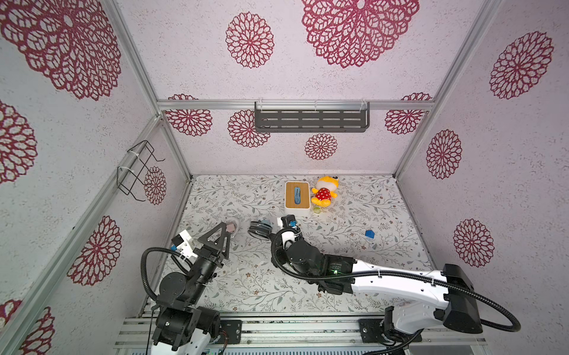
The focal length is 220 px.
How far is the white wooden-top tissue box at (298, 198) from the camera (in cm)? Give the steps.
Endpoints: (284, 198), (311, 198)
Actual size ≈ 12.8 cm
Size in the image = 311 - 284 = 27 px
Distance = focal length · actual size / size in the image = 220 · 12.8 / 27 = 104.3 cm
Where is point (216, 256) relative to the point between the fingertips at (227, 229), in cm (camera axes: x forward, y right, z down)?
-8.8, -0.7, 5.5
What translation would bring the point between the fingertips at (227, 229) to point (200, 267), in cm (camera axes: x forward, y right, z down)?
-7.8, -4.9, 8.6
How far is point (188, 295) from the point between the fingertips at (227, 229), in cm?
19.8
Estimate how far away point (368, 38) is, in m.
0.778
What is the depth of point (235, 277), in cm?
88.1
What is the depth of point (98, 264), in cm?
67.0
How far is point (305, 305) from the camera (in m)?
0.813
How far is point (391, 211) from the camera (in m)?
1.087
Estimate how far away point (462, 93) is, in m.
0.834
